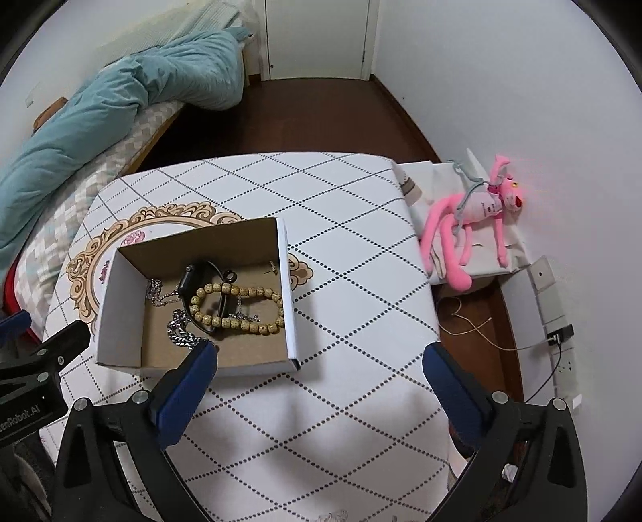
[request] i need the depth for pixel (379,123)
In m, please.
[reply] 1.228
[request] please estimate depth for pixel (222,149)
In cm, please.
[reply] 105.7
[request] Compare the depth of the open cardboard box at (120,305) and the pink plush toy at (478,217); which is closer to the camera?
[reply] open cardboard box
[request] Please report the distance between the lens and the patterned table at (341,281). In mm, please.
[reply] 255
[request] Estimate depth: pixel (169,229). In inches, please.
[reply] 11.2
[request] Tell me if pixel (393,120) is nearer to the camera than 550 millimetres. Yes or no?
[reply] No
